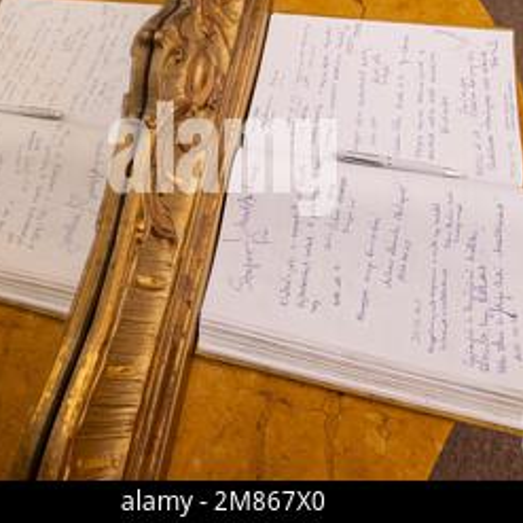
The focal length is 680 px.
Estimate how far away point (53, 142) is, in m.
0.67
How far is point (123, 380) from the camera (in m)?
0.57
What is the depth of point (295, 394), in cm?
64.6
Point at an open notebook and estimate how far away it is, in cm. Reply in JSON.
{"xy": [388, 223], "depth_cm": 69.5}
